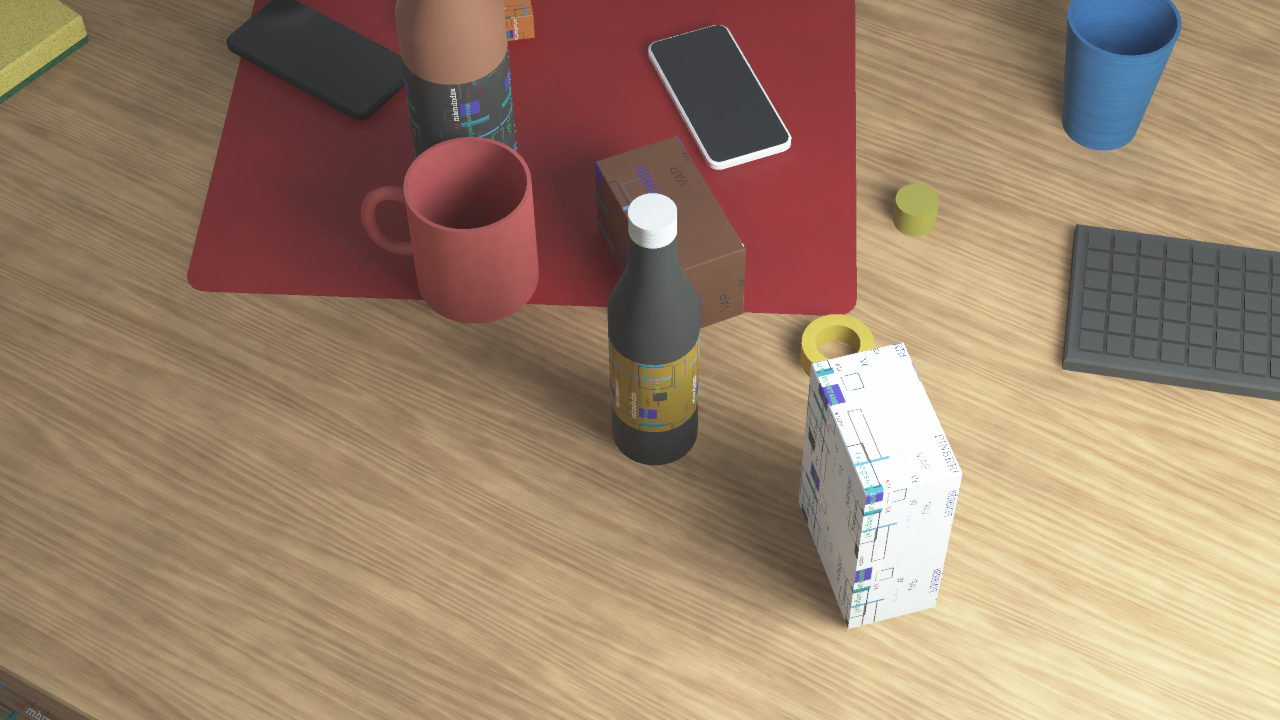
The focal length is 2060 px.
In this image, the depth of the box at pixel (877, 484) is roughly 4.0 feet.
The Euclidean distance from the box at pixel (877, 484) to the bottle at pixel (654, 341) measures 0.6 feet.
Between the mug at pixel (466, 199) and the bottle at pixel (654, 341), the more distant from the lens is the mug.
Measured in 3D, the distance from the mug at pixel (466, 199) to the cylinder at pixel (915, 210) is 1.1 feet.
